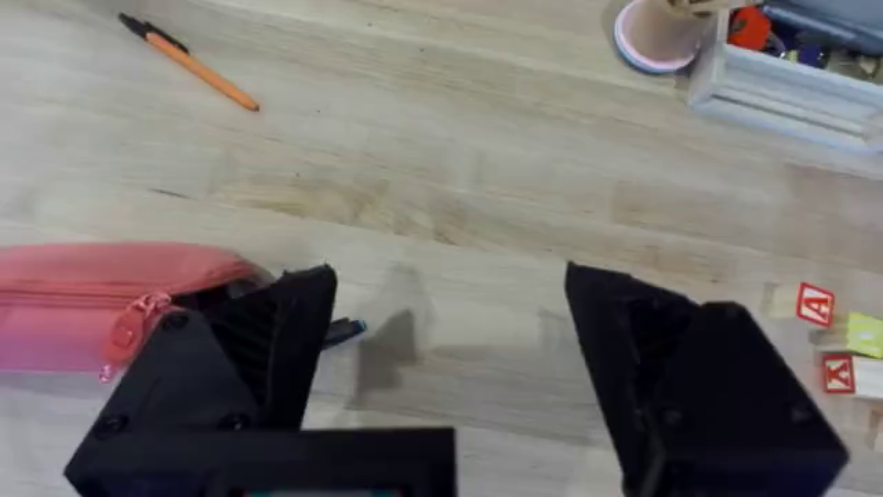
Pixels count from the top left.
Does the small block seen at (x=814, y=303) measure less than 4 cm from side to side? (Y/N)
Y.
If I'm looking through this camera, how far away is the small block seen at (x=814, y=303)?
Its depth is about 395 mm.
